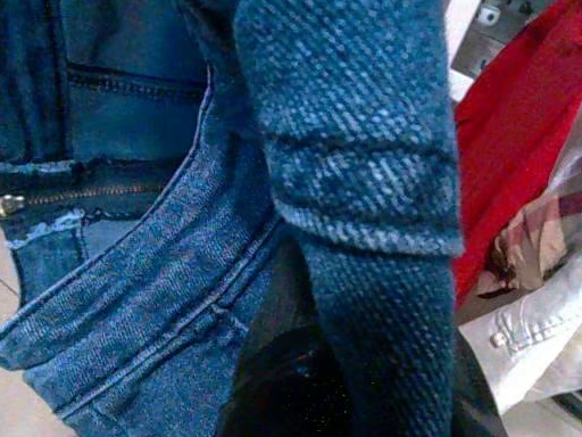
Looking at this photo, what's the depth of pixel (375, 89) (centimeters)? Return JSON. Answer: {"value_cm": 5.4}
Depth of pixel (106, 369) from the viewer (centimeters)? Return JSON. Answer: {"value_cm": 11.2}
What's the distance to pixel (572, 425) from the camera position (centimeters)? Return JSON. Answer: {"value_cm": 101.5}
Tell me how far into the scene pixel (146, 425) sits, measured from the camera. In centimeters, please. Return JSON. Answer: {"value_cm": 11.5}
What is the distance between pixel (146, 425) and pixel (375, 89), measured point to point (centimeters)? Return JSON. Answer: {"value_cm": 10.1}
